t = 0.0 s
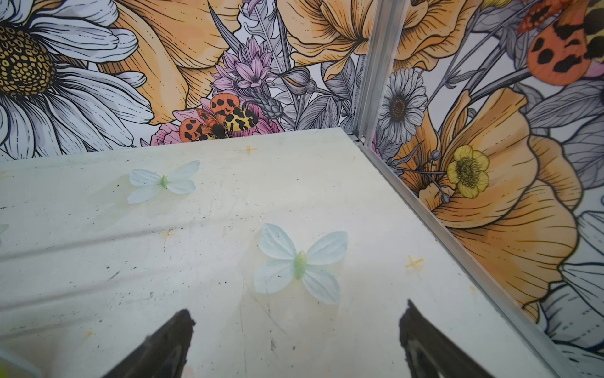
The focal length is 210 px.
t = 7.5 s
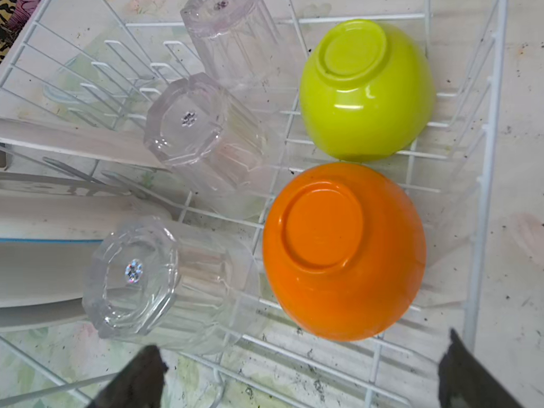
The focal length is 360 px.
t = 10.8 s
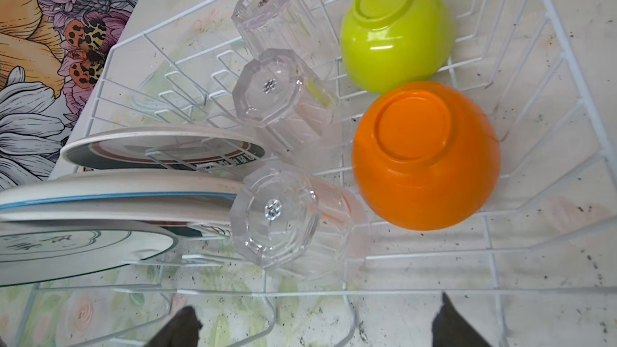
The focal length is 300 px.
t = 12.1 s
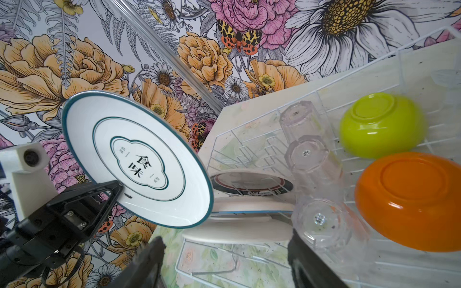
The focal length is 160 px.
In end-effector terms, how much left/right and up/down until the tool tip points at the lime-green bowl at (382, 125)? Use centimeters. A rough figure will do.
23 centimetres right and 1 centimetre up, roughly.

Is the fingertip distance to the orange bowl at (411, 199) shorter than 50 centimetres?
yes

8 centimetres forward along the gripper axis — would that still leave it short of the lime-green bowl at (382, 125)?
yes

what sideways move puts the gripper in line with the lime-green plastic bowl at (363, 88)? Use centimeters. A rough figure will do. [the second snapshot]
For the lime-green plastic bowl at (363, 88): 5 centimetres right.

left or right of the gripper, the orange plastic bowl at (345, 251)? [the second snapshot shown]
I'd say right.

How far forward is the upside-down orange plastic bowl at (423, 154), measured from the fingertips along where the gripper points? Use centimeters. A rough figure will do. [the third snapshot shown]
The upside-down orange plastic bowl at (423, 154) is 12 centimetres ahead.

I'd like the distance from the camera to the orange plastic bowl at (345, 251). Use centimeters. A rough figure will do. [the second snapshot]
The orange plastic bowl at (345, 251) sits about 21 centimetres away.

